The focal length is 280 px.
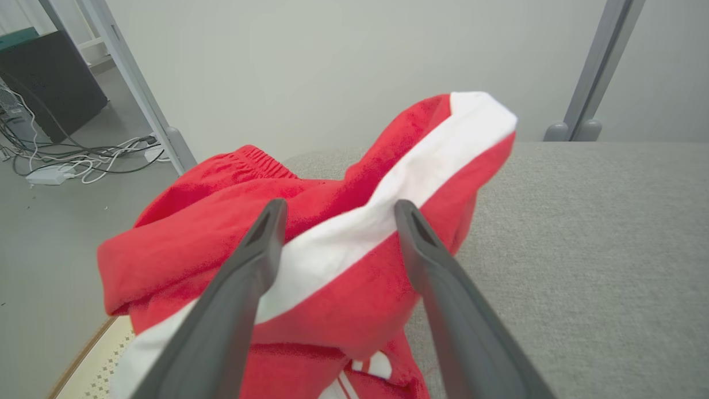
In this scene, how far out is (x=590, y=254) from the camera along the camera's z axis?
213 millimetres

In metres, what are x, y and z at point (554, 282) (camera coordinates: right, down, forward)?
(0.142, 0.059, 0.200)

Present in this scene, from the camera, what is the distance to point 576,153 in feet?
1.027

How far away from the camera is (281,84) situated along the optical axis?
0.641 m

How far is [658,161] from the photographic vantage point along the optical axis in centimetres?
28.6

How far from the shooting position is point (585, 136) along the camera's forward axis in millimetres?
592

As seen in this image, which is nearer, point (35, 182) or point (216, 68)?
point (216, 68)

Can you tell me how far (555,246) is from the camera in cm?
22.2

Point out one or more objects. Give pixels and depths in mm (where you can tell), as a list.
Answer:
- pale wall (327, 59): 579 mm
- floor (33, 266)

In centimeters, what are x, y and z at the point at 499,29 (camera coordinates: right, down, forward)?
(25.9, -30.1, 48.4)

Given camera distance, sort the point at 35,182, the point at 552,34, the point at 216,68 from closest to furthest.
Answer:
the point at 552,34, the point at 216,68, the point at 35,182

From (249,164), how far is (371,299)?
0.138 m

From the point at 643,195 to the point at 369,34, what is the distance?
483 mm

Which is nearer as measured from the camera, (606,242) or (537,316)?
(537,316)

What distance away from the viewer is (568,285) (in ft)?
0.647

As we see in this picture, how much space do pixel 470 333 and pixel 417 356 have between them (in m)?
0.138

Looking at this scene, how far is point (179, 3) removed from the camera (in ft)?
1.820

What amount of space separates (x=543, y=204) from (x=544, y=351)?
13.6 cm
